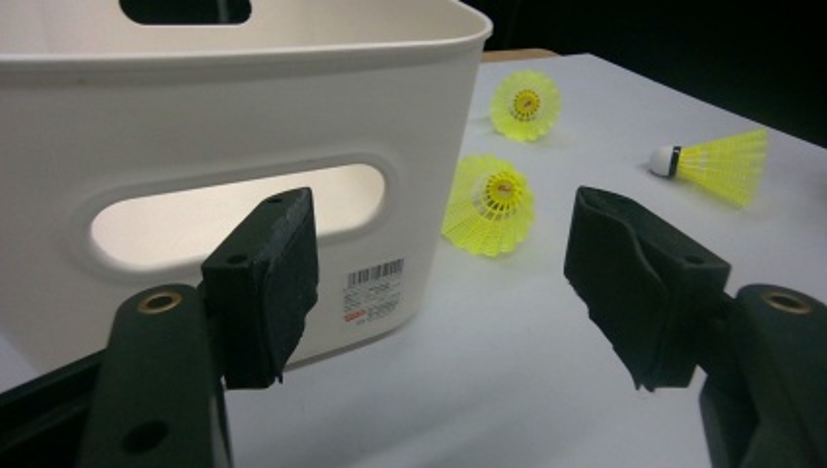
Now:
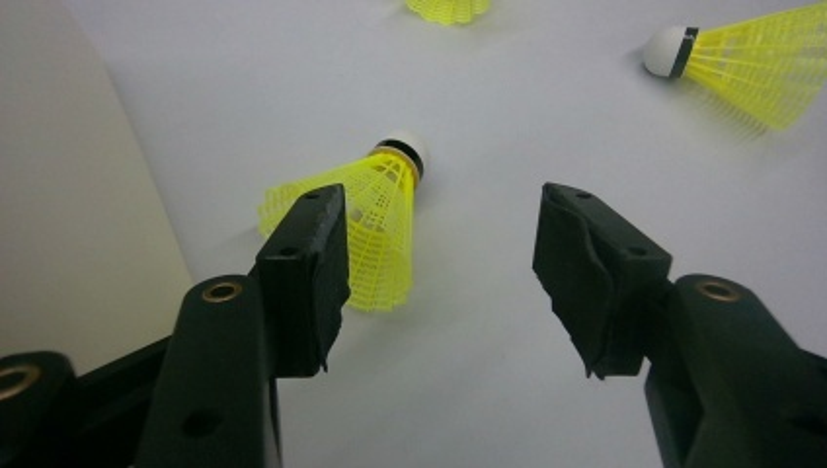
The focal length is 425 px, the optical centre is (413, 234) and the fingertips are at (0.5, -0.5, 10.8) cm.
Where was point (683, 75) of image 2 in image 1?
[677, 175]
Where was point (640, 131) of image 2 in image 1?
[655, 200]
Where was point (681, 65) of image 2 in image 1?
[674, 167]
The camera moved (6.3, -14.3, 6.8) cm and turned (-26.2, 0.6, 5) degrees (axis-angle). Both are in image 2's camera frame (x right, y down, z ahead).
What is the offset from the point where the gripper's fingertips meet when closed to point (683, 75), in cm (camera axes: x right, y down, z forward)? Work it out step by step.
In image 1: (677, 175)
Lens distortion: small
With the camera's turn undone = (677, 175) rotated by (26.2, -0.6, -5) degrees = (709, -83)
Disparity in y = -83 - 75 = -158 px
Pixels from centre = -83 - 234 = -317 px
Depth = (focal length * move down - pixels from centre * move ahead) / disparity = (425 * (-14.3) - (-317) * 6.8) / (-158) = (-6077.5 - (-2155.6)) / (-158) = -3921.9 / (-158) = 24.8 cm
Right of the camera ≈ 15.9 cm
Down from the camera ≈ -9.4 cm
Offset = (right, down, depth) - fingertips = (15.9, -9.4, 24.8) - (0.5, -0.5, 10.8) = (15.4, -8.9, 14.0) cm
Between the fingers? no
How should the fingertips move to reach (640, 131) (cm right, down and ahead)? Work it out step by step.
In image 1: (655, 200)
Lens distortion: small
With the camera's turn undone = (655, 200) rotated by (26.2, -0.6, -5) degrees = (676, -44)
Disparity in y = -44 - 131 = -175 px
Pixels from centre = -44 - 234 = -278 px
Depth = (focal length * move down - pixels from centre * move ahead) / disparity = (425 * (-14.3) - (-278) * 6.8) / (-175) = (-6077.5 - (-1890.4)) / (-175) = -4187.1 / (-175) = 23.9 cm
Right of the camera = (x - centre x) * depth / focal length = (640 - 413) * 23.9 / 425 = 12.8 cm
Down from the camera = (y - centre y) * depth / focal length = (131 - 234) * 23.9 / 425 = -5.8 cm
Offset = (right, down, depth) - fingertips = (12.8, -5.8, 23.9) - (0.5, -0.5, 10.8) = (12.3, -5.3, 13.1) cm
Between the fingers? no
